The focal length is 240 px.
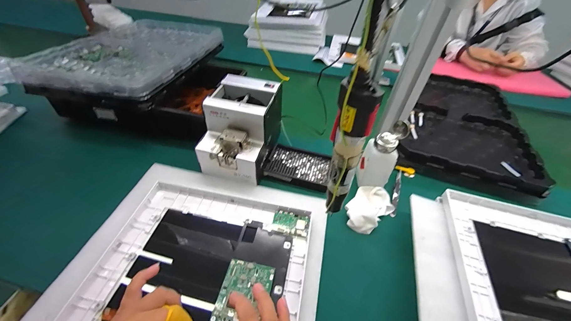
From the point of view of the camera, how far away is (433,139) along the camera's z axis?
61.8 centimetres

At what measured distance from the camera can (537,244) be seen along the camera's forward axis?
1.021m

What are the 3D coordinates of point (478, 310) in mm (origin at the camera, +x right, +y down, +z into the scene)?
(259, 200, 324)

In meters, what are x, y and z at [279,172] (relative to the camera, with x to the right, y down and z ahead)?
(-0.013, 0.026, 0.527)

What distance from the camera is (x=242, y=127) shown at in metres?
0.482

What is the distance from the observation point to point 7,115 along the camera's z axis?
0.686 m

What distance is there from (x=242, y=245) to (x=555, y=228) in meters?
0.551

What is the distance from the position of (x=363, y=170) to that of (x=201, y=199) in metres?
0.328

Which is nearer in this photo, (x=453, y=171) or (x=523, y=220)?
(x=523, y=220)

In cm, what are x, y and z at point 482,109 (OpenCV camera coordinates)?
(61.0, -15.6, 74.8)

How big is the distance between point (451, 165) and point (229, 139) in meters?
0.469

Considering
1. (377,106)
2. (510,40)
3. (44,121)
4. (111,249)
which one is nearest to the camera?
(377,106)

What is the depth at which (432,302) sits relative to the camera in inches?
13.14

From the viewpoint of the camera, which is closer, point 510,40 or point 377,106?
point 377,106

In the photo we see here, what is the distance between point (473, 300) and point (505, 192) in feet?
1.009

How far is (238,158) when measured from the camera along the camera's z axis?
18.11 inches

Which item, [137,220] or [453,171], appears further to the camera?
[453,171]

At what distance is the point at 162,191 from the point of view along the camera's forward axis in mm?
486

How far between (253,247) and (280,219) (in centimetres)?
7.0

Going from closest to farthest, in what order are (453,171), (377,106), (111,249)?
1. (377,106)
2. (111,249)
3. (453,171)

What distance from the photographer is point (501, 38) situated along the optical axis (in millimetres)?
1121

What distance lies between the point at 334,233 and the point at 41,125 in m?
0.916

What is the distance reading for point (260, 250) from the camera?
40.0 centimetres
